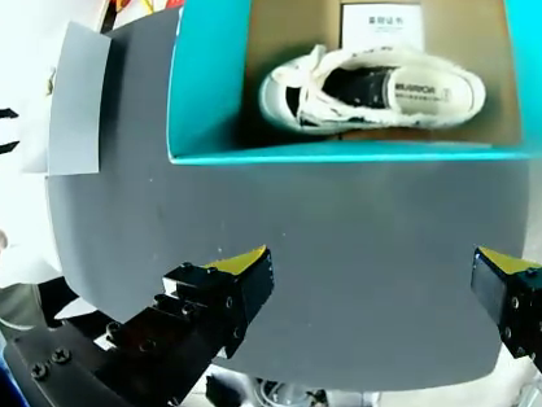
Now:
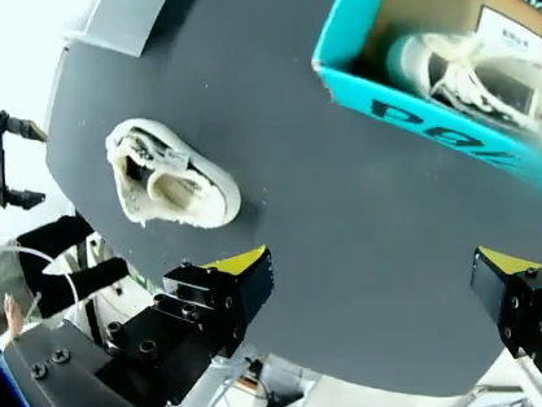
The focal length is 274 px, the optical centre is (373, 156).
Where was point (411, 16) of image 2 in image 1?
[274, 50]
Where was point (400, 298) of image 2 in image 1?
[367, 308]
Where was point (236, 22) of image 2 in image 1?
[152, 119]
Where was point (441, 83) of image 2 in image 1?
[300, 111]
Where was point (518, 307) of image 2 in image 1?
on the gripper
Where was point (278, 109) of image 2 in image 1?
[203, 180]
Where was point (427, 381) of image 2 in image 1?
[438, 374]
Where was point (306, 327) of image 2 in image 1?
[302, 353]
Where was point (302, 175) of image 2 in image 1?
[241, 228]
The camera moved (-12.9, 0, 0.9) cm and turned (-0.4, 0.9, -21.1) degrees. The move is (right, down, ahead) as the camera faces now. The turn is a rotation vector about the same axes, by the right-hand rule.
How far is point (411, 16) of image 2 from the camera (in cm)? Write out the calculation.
In image 1: (274, 50)
Lens distortion: too large to triangulate
Depth by eye ≈ 33.0 cm
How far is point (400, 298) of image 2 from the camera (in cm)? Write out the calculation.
In image 1: (367, 308)
Lens distortion: too large to triangulate
Depth by eye ≈ 34.4 cm
